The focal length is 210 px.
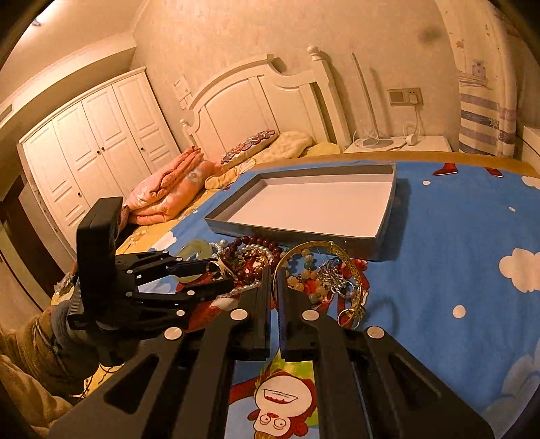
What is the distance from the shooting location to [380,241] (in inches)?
7.25

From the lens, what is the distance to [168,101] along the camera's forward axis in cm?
179.6

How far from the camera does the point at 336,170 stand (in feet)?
1.116

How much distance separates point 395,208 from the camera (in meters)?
0.239

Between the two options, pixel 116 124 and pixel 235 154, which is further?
pixel 116 124

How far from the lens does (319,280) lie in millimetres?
194

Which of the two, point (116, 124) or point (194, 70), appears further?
point (116, 124)

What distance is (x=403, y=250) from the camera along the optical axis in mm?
185

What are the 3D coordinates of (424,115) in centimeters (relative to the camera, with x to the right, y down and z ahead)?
(72.9, -51.7, 69.4)

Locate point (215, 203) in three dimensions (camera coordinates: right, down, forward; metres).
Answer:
(-0.132, -0.046, 0.480)

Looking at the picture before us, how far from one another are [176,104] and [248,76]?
1.137 meters

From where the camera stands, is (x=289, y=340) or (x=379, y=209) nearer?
(x=289, y=340)

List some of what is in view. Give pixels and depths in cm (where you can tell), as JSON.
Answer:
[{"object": "thin gold hoop bangle", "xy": [312, 244]}, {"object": "tray", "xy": [290, 235], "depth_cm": 24.1}]

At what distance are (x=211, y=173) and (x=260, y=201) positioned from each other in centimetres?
106.2

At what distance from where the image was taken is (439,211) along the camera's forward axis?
19.8 centimetres

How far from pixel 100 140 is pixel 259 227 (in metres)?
2.367

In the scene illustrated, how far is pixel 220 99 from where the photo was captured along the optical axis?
1339 millimetres

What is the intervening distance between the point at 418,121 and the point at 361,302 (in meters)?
1.022
